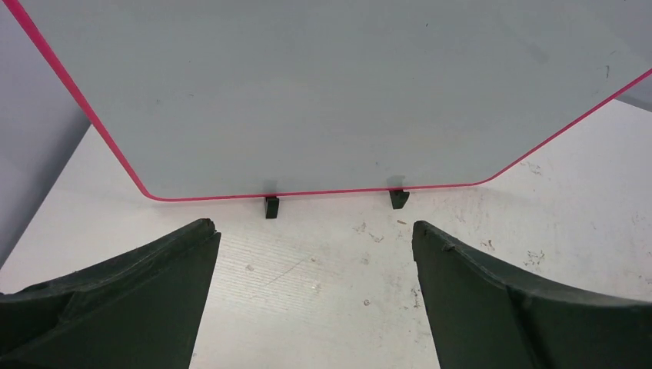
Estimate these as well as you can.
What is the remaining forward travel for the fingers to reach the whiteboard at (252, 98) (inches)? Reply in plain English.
Along where the gripper points, the separation between its tips and the whiteboard at (252, 98) is 4.4 in.
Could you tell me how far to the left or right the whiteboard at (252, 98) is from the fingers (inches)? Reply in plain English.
The left/right gap between the gripper fingers and the whiteboard at (252, 98) measures 1.8 in left.
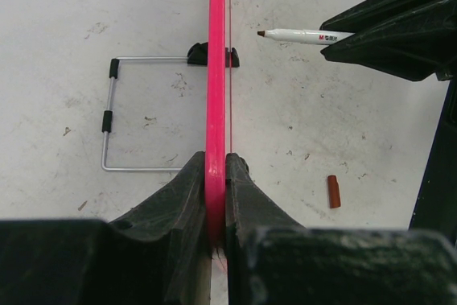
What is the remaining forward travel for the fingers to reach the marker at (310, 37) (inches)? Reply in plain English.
Along where the gripper points, the separation between its tips and the marker at (310, 37) is 4.4 in.
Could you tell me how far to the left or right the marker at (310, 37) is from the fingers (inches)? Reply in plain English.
The left/right gap between the gripper fingers and the marker at (310, 37) measures 2.3 in right.
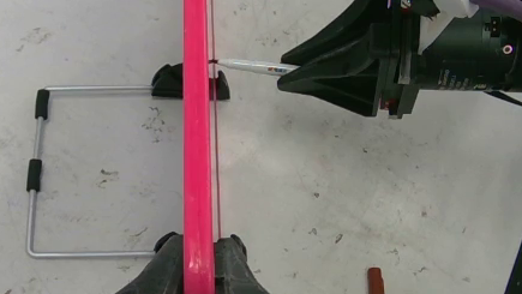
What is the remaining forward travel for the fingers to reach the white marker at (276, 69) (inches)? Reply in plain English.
Along where the gripper points, the separation between its tips and the white marker at (276, 69) is 9.9 in.
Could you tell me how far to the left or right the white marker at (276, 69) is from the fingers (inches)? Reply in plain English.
The left/right gap between the gripper fingers and the white marker at (276, 69) measures 1.8 in right.
